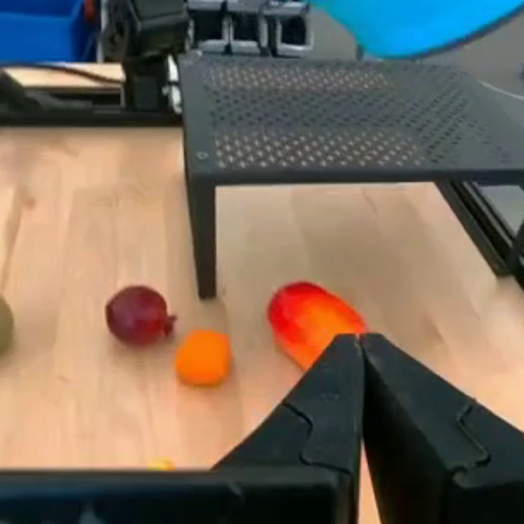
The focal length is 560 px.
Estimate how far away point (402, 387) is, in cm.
7.9
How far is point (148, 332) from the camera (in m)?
0.44
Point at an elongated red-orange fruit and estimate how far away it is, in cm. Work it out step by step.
Location: (311, 316)
Edges: (277, 339), (339, 299)
Apparent size = sqrt((339 - 277)**2 + (339 - 299)**2) = 74 px
Real size ~ 5.9 cm
Distance = focal length * real size / apparent size = 560 * 5.9 / 74 = 44.6 cm
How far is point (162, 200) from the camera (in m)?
0.60
